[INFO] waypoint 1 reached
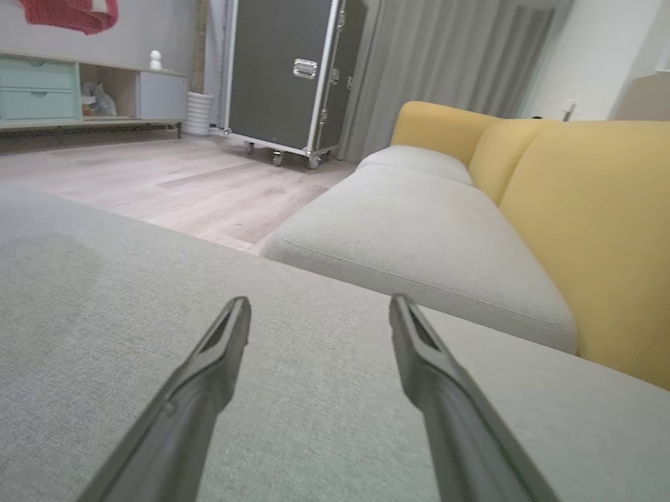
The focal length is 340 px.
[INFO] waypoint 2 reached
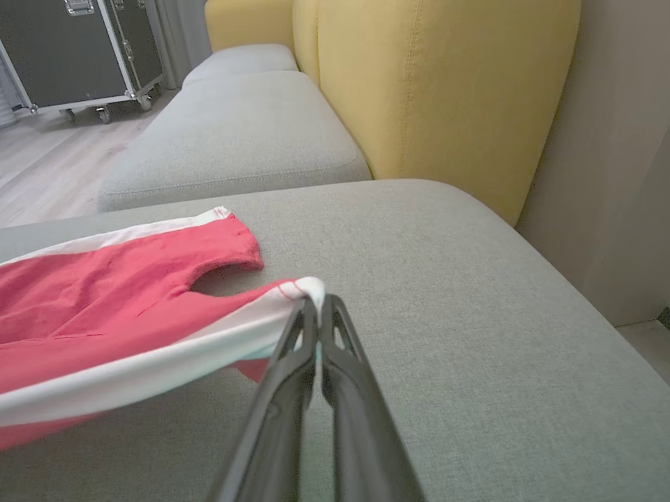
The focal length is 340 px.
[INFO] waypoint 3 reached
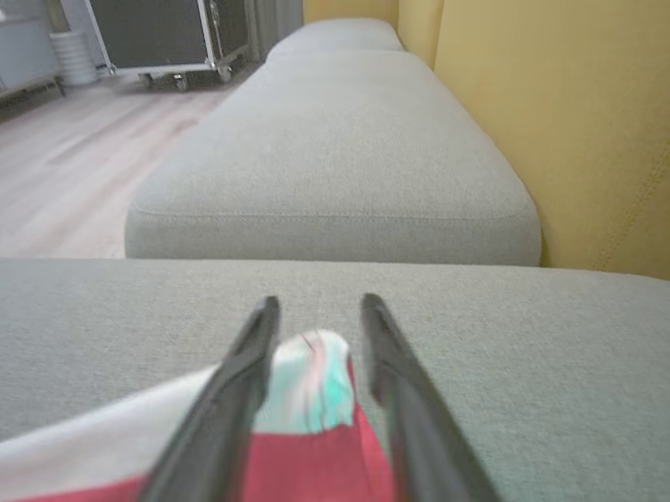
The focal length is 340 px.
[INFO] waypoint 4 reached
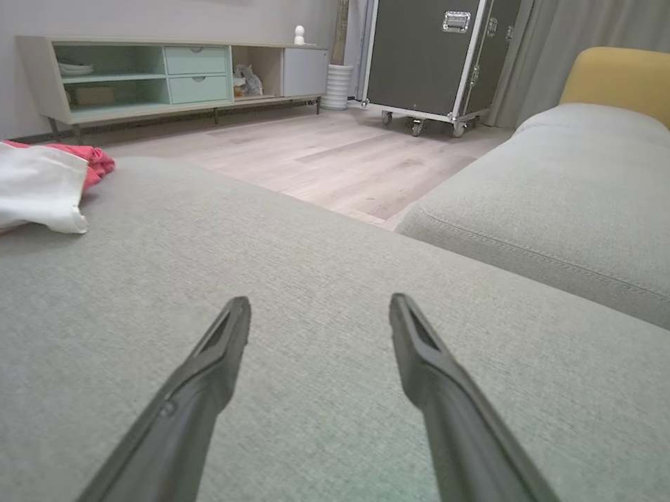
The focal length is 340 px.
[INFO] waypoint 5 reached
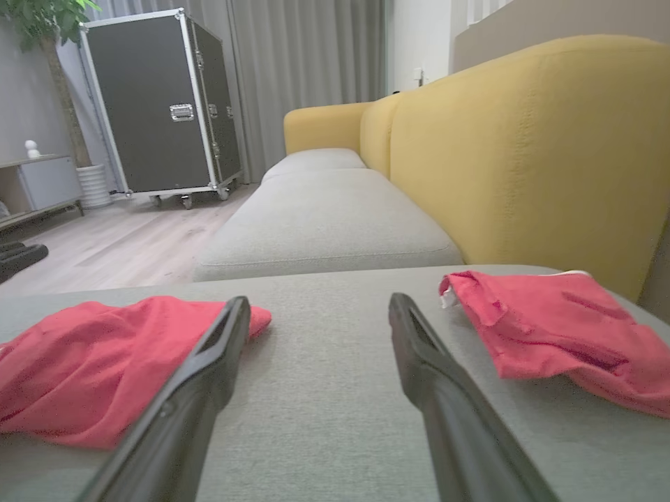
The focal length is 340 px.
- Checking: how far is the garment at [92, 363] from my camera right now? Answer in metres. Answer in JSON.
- {"value_m": 0.23}
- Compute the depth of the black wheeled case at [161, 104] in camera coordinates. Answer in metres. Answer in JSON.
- {"value_m": 2.43}
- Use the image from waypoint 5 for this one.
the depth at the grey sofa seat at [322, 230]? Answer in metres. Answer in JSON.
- {"value_m": 0.74}
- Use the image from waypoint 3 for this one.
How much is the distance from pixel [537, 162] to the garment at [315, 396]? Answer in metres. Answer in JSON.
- {"value_m": 0.49}
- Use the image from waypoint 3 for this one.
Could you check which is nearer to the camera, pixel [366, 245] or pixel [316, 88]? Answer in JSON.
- {"value": "pixel [366, 245]"}
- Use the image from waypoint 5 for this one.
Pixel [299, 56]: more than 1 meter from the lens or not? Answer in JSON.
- {"value": true}
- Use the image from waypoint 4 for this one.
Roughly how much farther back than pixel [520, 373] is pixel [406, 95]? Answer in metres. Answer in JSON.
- {"value_m": 2.31}
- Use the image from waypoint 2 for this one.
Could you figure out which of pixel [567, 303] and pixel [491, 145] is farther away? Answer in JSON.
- {"value": "pixel [491, 145]"}
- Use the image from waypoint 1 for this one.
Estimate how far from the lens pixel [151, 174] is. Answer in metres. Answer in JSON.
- {"value_m": 1.92}
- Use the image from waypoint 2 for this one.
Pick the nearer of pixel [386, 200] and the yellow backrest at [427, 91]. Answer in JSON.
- {"value": "pixel [386, 200]"}
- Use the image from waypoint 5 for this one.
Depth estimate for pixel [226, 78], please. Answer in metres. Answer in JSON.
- {"value_m": 3.17}
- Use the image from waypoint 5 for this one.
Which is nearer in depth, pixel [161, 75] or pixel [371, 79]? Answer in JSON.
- {"value": "pixel [161, 75]"}
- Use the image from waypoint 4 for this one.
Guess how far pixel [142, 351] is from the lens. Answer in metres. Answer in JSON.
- {"value_m": 0.19}
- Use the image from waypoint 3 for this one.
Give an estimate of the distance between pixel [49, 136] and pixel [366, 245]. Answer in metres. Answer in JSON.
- {"value_m": 2.07}
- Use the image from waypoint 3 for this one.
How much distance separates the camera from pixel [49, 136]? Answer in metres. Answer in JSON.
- {"value_m": 1.71}
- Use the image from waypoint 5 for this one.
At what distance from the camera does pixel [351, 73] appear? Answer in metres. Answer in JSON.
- {"value_m": 3.45}
